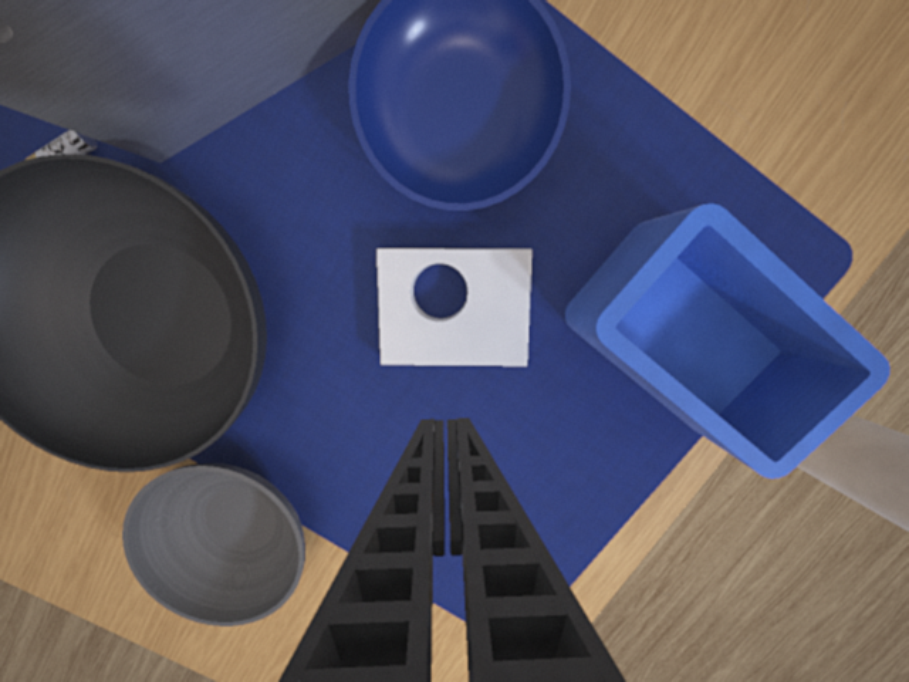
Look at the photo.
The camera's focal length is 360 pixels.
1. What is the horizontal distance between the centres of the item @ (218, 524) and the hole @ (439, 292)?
about 18.6 cm
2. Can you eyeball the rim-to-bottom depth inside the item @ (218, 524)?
about 2.5 cm
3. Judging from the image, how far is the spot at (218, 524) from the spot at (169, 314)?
about 13.1 cm
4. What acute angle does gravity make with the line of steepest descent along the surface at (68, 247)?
about 59 degrees
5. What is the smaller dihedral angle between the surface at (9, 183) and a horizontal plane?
about 84 degrees
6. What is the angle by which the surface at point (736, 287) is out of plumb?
about 0 degrees
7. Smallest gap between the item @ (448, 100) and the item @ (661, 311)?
about 5.7 cm
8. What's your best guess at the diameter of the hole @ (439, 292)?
about 3.0 cm
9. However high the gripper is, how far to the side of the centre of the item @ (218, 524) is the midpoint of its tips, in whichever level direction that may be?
about 17.1 cm
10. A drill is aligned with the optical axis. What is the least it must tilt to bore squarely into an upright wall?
about 79 degrees
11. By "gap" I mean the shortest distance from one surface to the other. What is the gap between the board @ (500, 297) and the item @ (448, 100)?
about 2.0 cm
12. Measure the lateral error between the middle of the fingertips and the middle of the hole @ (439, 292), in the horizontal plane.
about 3.0 cm
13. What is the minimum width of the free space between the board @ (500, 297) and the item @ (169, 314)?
about 5.3 cm
